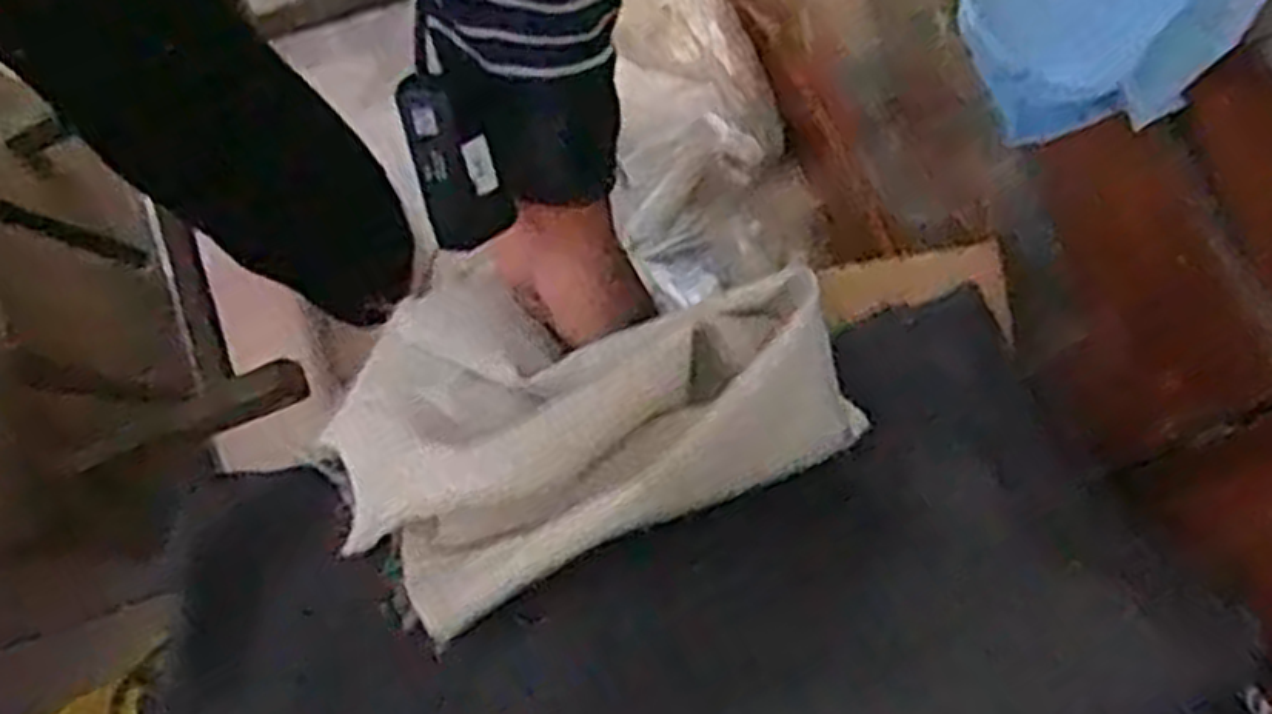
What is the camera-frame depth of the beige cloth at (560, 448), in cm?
51.1
